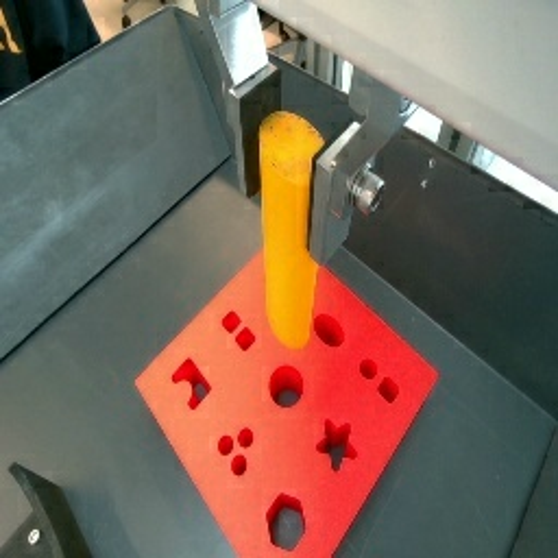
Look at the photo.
distance camera pixel x=469, y=177

35.1 centimetres

Find which of the dark tabletop @ x=114, y=349 and the peg @ x=290, y=236 lies farther from the camera.

the dark tabletop

What depth would a depth sensor at the camera report for pixel x=491, y=201?

34.3 centimetres

Can you estimate how far the peg @ x=290, y=236 is from pixel x=373, y=489?

28.4 centimetres

